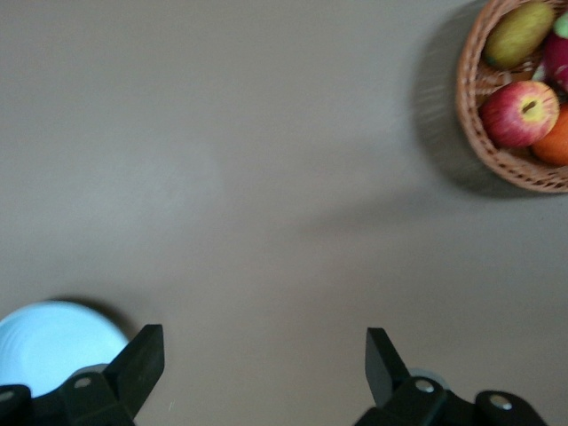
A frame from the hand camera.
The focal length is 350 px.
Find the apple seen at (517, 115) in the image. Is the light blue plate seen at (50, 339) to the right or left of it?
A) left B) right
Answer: A) left
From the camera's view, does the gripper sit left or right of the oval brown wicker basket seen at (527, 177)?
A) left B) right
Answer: A) left
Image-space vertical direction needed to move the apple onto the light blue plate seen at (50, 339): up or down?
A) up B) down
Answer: B) down
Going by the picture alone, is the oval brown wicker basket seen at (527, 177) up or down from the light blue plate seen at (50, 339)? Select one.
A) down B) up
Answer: B) up
